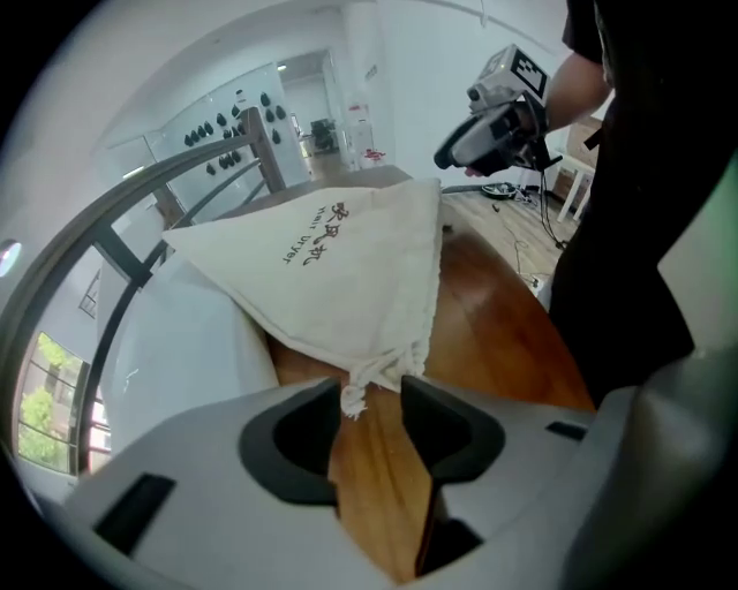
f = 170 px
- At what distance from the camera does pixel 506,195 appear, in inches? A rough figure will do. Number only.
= 57
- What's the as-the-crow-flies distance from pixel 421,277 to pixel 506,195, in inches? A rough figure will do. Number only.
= 86
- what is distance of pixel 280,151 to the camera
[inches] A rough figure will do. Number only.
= 98
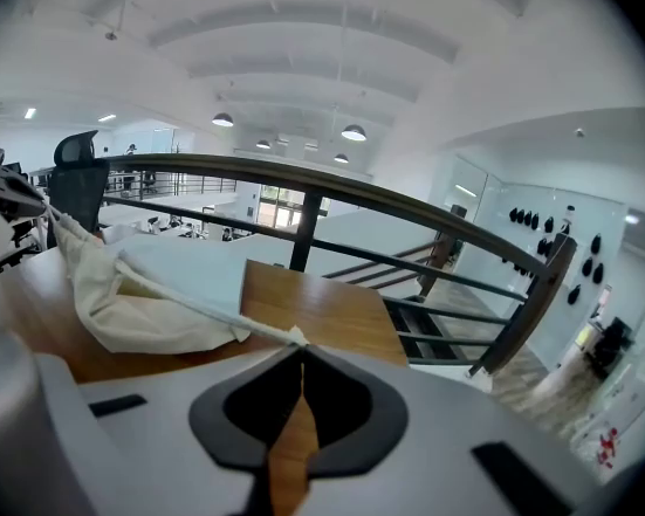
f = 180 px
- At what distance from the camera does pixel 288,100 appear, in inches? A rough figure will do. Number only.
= 148
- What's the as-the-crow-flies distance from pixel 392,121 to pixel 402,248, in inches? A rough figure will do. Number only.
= 161
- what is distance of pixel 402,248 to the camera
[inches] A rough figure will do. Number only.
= 86
